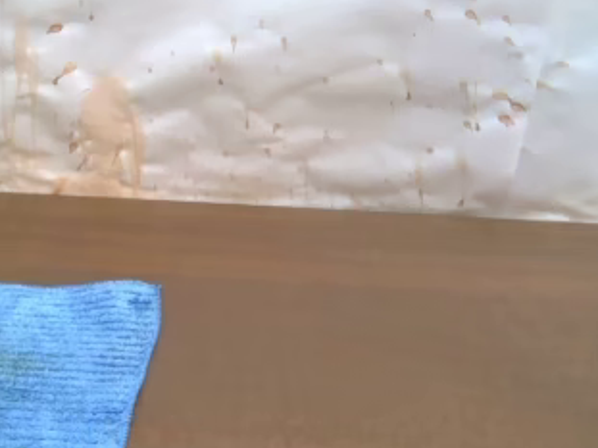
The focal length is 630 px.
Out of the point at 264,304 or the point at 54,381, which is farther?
the point at 264,304

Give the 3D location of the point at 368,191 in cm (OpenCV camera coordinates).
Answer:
(6.4, -3.1, 63.3)

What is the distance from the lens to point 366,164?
0.622 m

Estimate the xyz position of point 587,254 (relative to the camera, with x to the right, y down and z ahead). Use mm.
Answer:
(248, 29, 598)

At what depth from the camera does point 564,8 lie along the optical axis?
0.590 meters

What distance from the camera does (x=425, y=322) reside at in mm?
465

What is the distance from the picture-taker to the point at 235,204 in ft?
2.020

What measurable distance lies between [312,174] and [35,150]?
26.9 centimetres

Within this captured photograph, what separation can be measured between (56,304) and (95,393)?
98 millimetres

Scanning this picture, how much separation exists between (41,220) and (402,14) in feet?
1.198

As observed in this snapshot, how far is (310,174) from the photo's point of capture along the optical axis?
0.619 meters

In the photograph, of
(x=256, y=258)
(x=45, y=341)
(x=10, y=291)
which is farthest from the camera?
(x=256, y=258)

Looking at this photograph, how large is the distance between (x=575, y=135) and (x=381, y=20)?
0.704 ft

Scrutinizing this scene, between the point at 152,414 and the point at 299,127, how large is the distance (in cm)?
33.8

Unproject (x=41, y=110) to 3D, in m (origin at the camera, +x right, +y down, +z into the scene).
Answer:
(-0.242, -0.108, 0.563)

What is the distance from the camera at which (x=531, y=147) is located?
0.634 m

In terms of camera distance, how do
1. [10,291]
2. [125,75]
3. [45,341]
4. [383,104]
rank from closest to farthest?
[45,341]
[10,291]
[125,75]
[383,104]

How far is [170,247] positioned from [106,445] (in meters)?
0.232

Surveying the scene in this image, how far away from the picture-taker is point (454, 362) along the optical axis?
42.5 cm

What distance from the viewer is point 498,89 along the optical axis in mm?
609

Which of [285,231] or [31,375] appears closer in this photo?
[31,375]

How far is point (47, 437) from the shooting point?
30.6cm

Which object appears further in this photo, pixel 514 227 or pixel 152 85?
pixel 514 227
